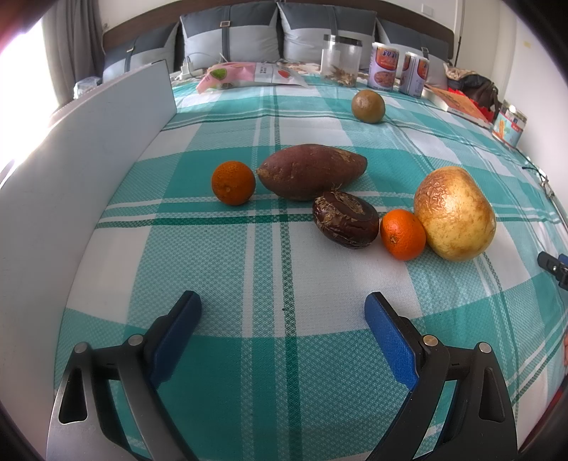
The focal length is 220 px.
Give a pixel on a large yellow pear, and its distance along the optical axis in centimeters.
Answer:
(455,214), 9.9 centimeters

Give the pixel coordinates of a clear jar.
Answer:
[340, 64]

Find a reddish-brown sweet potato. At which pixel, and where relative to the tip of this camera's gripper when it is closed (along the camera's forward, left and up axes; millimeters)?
(311,171), offset (7, -20, 76)

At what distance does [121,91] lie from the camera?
0.15 m

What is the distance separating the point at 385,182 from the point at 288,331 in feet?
0.49

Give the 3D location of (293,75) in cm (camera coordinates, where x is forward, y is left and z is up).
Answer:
(35.1, -2.4, 31.6)

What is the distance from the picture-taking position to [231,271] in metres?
0.13

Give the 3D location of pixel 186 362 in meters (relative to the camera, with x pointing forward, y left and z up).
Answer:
(0.093, 0.050, -0.067)

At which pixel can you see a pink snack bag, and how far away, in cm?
[231, 75], 33.2 cm

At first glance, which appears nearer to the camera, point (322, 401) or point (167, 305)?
point (322, 401)

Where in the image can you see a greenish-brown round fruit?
(368, 105)

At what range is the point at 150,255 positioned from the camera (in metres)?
0.13

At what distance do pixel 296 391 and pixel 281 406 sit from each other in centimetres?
1.1

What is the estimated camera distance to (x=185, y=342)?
0.09m

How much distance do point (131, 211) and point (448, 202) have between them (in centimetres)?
23.7

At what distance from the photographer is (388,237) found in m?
0.12

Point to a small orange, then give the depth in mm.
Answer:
(402, 234), 117 mm

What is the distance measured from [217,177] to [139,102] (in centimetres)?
18.2

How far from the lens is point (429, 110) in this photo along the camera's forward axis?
0.34m

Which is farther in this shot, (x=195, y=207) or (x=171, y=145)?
(x=171, y=145)

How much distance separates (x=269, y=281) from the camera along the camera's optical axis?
12.4cm

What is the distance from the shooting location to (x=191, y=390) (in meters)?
0.08

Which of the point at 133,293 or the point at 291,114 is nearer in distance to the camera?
the point at 133,293
